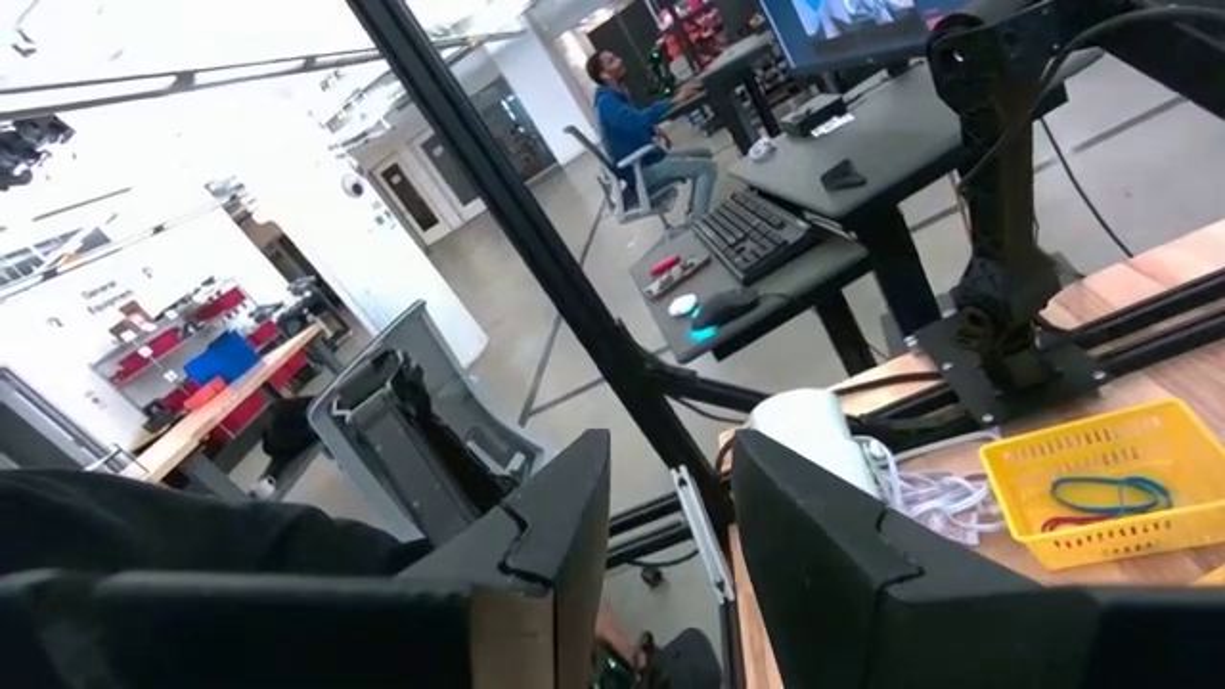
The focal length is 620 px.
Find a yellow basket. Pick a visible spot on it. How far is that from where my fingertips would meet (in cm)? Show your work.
Where the fingertips would meet: at (672, 453), depth ≈ 10.9 cm
Yellow basket: at (1151, 441), depth ≈ 52.5 cm
Forward = object depth - fingertip depth = 52.5 - 10.9 = 41.6 cm
Right of the fingertips ≈ 44.9 cm
Down from the fingertips ≈ 6.2 cm
Distance = √(forward² + right² + down²) = √(41.6² + 44.9² + 6.2²) = 61.5 cm
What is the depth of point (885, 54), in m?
1.023
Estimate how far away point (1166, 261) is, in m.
0.701
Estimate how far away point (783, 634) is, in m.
0.082
